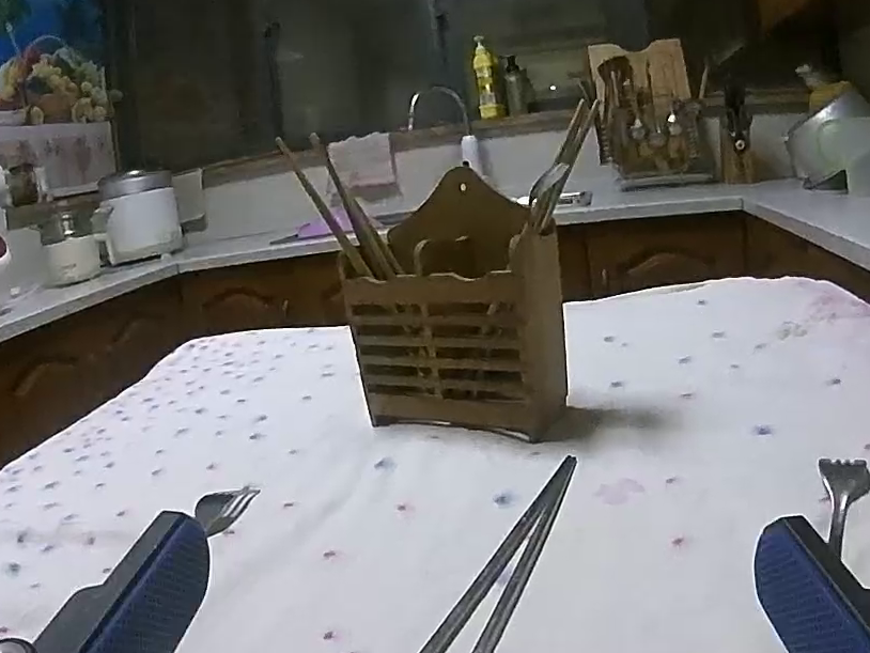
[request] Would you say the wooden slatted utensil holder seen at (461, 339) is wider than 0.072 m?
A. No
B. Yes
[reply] B
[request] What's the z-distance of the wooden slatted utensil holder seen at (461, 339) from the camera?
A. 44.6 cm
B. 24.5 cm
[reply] A
